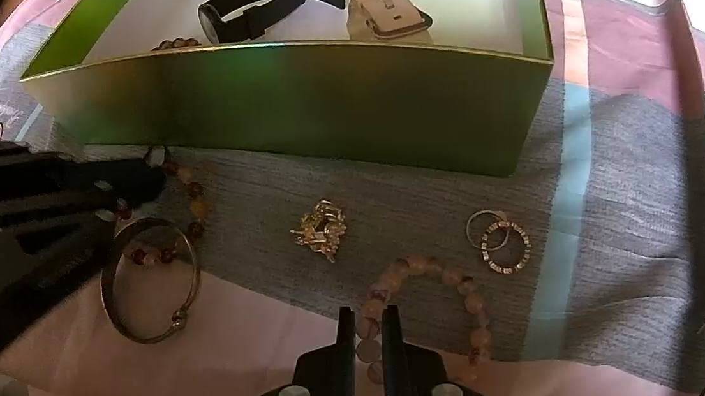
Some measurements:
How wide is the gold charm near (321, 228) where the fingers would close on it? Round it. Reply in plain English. The breadth of the gold charm near (321, 228) is about 2 centimeters.
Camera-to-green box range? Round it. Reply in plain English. The distance from the camera to the green box comes out to 14 centimeters.
